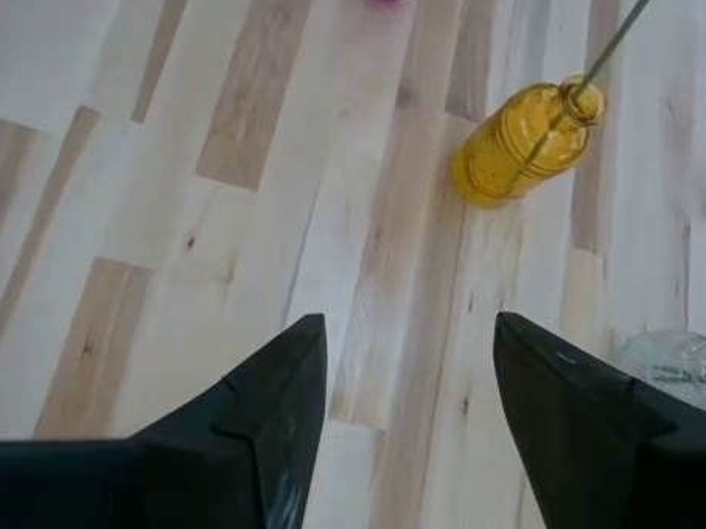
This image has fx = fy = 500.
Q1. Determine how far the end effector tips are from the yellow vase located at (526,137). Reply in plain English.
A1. Around 25.8 centimeters, I'd say.

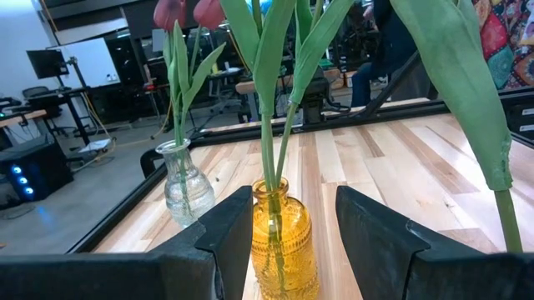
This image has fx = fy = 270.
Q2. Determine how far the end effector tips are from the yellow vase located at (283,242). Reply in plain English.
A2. Around 13.5 centimeters, I'd say.

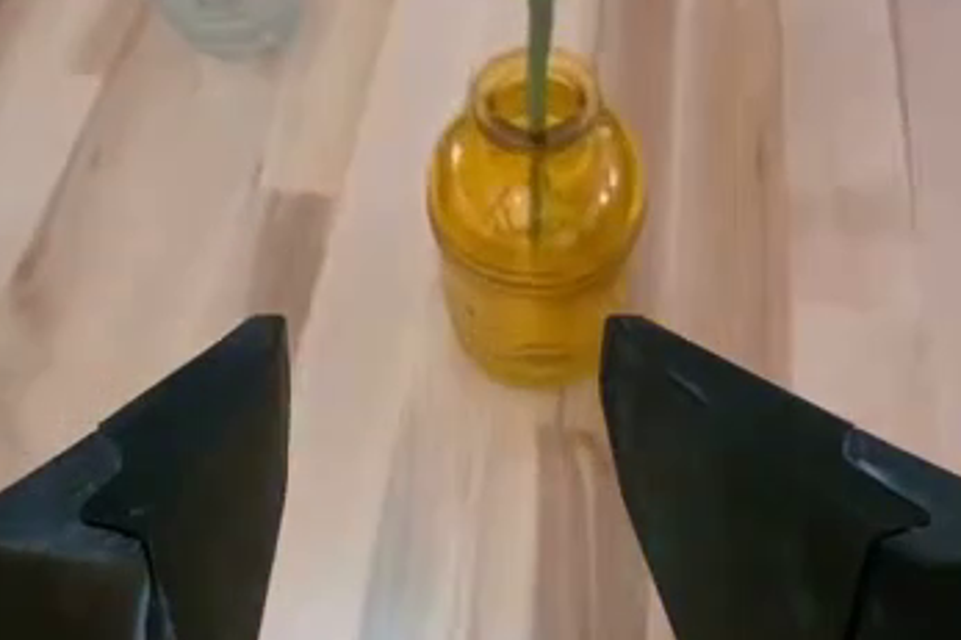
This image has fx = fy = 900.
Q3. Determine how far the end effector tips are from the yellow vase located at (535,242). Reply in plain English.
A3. Around 14.4 centimeters, I'd say.

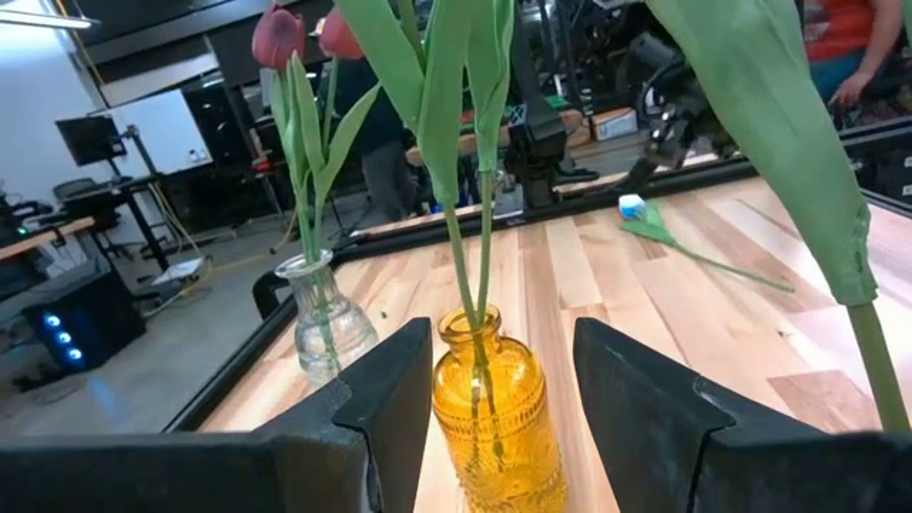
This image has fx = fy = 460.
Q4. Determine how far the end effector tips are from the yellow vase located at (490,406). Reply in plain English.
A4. Around 13.3 centimeters, I'd say.

